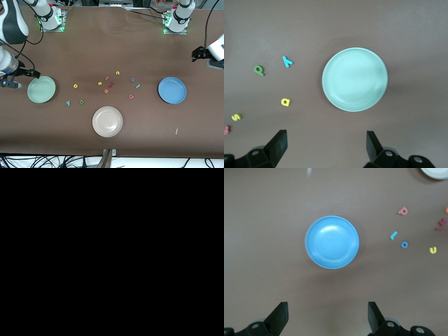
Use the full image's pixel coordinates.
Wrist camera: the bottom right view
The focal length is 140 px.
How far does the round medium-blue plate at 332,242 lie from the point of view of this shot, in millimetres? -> I'd say 520 mm.
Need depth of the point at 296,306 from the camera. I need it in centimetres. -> Somewhere near 57.2 cm.
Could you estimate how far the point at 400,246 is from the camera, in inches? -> It's roughly 21.0 in from the lens.
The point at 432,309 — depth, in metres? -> I'd estimate 0.588 m.
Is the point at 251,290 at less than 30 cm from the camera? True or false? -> False
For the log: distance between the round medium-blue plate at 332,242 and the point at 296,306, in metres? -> Looks like 0.311 m.
